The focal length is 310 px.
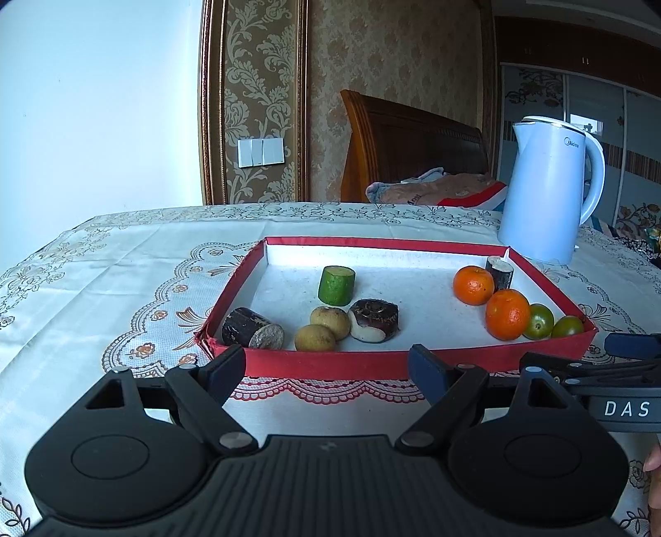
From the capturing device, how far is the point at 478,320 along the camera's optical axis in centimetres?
26.6

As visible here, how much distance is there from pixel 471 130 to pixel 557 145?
2229mm

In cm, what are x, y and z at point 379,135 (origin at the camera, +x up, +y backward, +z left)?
(60.8, -124.3, -22.6)

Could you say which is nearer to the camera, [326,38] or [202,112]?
[202,112]

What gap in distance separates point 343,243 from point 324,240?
0.075 feet

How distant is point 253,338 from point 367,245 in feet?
0.662

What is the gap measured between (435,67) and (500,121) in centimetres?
182.0

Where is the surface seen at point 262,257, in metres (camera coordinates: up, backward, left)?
(0.019, -0.346, 0.073)

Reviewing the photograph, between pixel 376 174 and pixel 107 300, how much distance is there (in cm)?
116.5

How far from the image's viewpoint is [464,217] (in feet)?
2.005

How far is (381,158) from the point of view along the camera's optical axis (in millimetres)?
1265

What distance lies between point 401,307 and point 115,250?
43.8cm

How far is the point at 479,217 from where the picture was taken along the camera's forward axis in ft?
2.031

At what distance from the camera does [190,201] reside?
853 millimetres

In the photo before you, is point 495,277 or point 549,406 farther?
point 495,277

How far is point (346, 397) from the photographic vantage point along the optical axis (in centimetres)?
19.2

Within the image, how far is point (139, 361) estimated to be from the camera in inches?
8.17

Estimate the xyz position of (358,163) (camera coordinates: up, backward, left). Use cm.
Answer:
(45.9, -121.8, -13.0)

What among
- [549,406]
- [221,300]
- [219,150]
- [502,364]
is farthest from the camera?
[219,150]

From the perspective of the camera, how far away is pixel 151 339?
233 mm

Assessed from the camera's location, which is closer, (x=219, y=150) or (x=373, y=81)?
(x=219, y=150)

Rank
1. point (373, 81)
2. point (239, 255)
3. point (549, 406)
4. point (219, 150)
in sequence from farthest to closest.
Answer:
point (373, 81), point (219, 150), point (239, 255), point (549, 406)

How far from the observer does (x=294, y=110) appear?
977 mm
